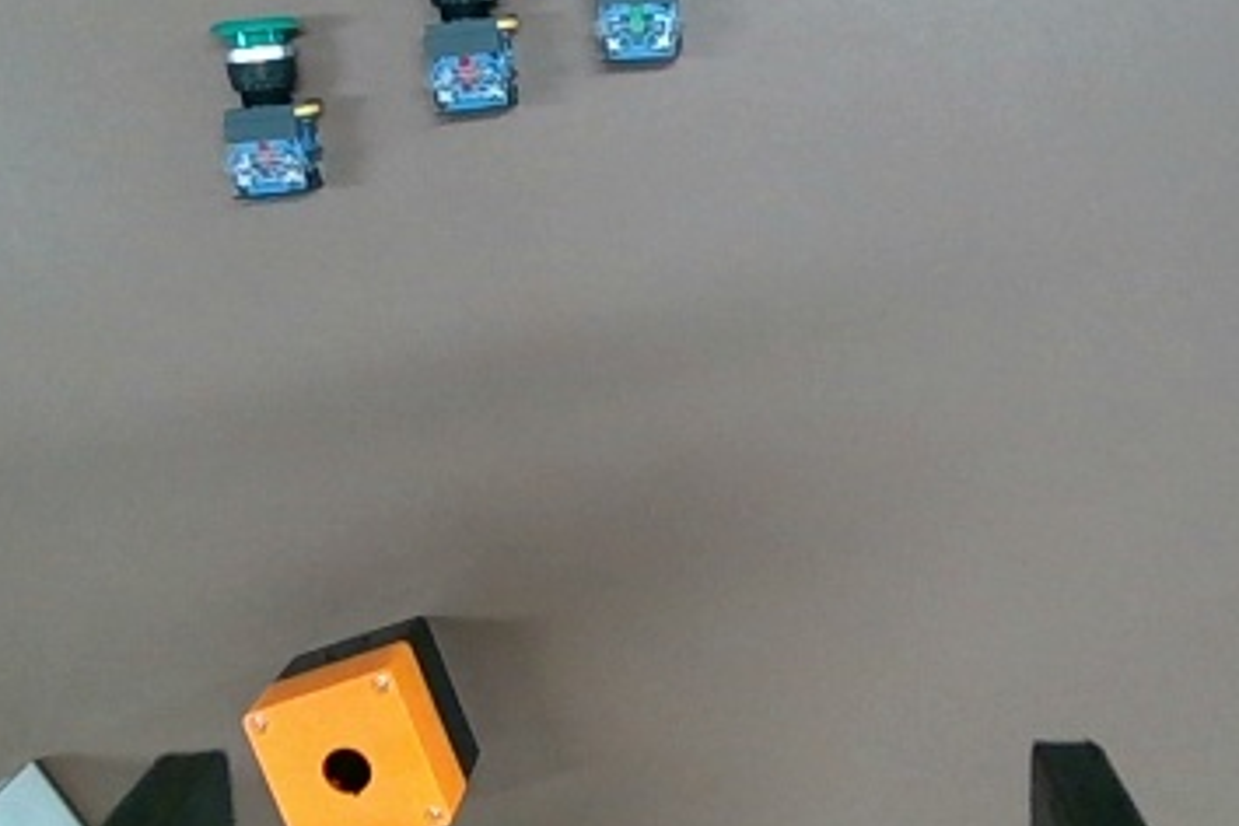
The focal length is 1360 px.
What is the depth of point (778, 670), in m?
0.66
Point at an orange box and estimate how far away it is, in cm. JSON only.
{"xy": [362, 747], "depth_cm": 59.8}
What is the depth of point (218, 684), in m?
0.66
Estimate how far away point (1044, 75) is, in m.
0.61
